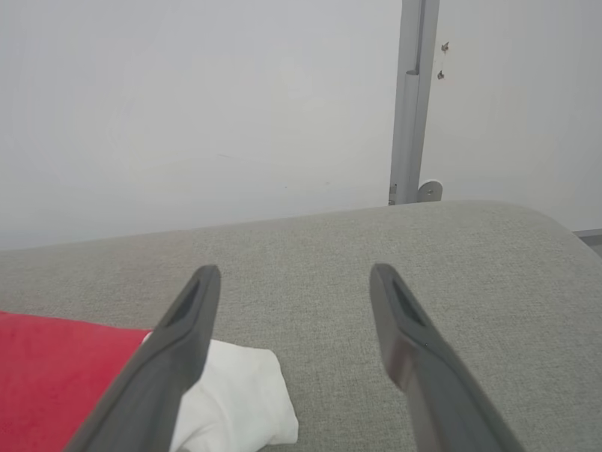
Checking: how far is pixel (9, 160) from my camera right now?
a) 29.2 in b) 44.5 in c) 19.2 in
c
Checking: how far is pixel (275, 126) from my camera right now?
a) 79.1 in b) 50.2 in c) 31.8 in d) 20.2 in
d
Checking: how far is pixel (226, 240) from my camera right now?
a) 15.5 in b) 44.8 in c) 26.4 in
a
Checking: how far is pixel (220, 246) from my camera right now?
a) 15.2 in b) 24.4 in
a
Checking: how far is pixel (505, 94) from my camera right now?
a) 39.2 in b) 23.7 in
b
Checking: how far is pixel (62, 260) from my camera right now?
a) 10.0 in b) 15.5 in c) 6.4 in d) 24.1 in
b
